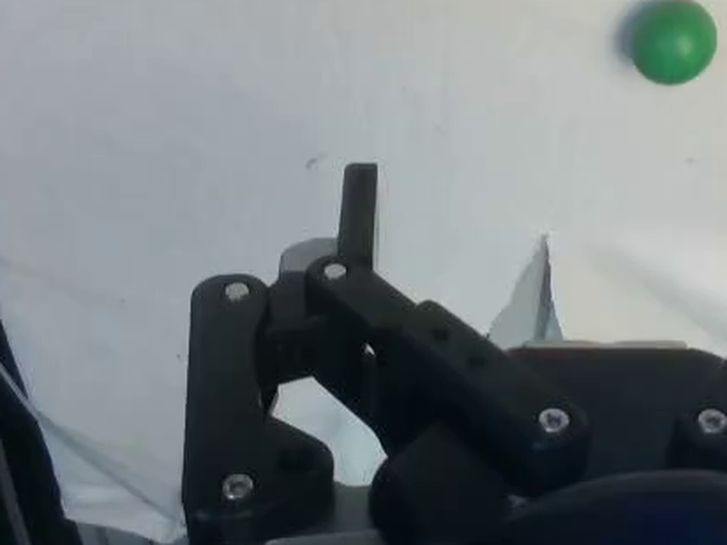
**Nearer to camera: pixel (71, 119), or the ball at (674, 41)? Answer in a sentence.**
Comparing how far pixel (71, 119) and the ball at (674, 41) are from the camera, the nearer is the ball at (674, 41).

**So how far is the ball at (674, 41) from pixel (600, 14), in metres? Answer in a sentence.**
distance from the ball at (674, 41) to pixel (600, 14) is roughly 0.050 m

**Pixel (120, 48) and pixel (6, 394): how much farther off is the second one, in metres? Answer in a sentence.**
The distance from the camera to pixel (6, 394) minus the distance to pixel (120, 48) comes out to 0.231 m.

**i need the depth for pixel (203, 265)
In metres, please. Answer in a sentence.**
In this image, the depth of pixel (203, 265) is roughly 0.729 m.

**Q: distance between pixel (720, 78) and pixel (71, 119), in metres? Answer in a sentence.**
Taking depth into account, pixel (720, 78) and pixel (71, 119) are 0.374 m apart.

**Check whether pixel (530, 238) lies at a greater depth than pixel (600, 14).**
yes

